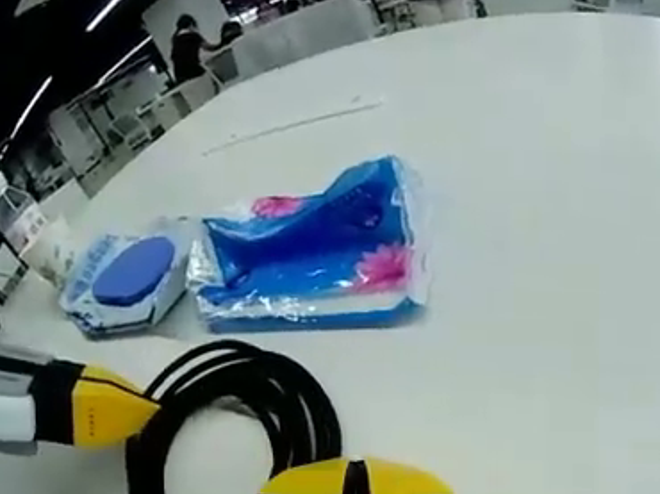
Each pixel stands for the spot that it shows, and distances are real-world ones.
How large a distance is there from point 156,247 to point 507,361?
0.285 m

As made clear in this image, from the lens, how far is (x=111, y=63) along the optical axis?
14.980ft

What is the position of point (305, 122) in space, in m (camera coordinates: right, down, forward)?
(-0.031, -0.155, 0.446)

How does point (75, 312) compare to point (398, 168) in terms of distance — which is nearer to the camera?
point (398, 168)

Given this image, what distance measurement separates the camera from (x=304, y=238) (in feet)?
0.657

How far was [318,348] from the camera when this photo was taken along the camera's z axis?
165 millimetres

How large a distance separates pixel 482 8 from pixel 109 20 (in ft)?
16.742

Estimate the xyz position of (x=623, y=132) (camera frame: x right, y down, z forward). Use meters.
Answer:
(0.209, -0.092, 0.203)

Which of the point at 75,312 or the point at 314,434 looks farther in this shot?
the point at 75,312

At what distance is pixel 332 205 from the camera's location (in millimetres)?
189

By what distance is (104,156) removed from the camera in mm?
4943

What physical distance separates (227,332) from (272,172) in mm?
195

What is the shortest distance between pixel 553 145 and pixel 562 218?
84 millimetres

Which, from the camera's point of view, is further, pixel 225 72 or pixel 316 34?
pixel 225 72

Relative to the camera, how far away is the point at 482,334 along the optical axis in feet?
0.449

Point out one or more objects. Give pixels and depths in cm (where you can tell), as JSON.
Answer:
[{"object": "blue plastic pack", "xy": [318, 245], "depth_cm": 20.0}, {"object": "table", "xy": [621, 218], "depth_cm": 15.0}, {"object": "cable", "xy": [225, 382]}]

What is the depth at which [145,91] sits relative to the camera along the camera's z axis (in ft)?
15.929

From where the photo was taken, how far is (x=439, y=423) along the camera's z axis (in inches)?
4.57
